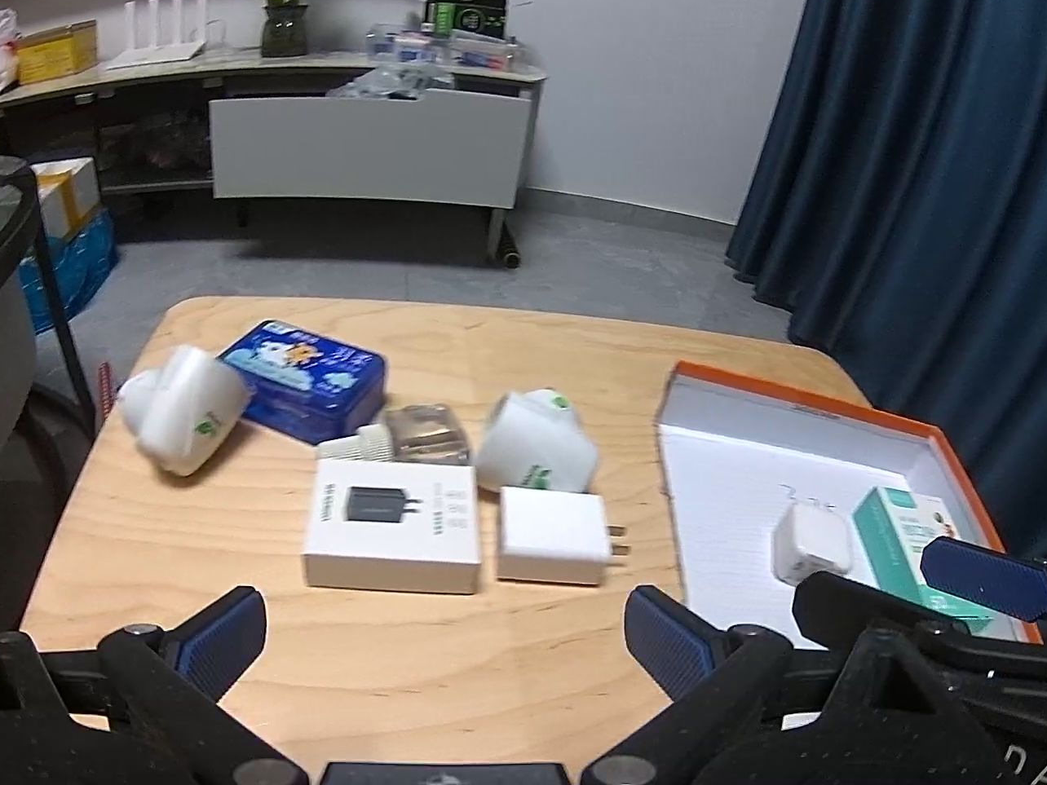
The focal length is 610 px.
Q1. Width across the white plug adapter located at (554, 535), please.
A1. about 5 centimeters

Q2. I want the one farther from the camera, the orange-rimmed tray located at (940, 449) or the white plug adapter located at (554, 535).
A2. the orange-rimmed tray

Q3. Estimate the distance that separates the wooden table located at (418, 682) and the orange-rimmed tray located at (940, 449).
A3. about 39 centimeters

Q4. Estimate the real-world distance between the white charger box located at (390, 525) and the white plug adapter located at (554, 535).
A4. about 7 centimeters

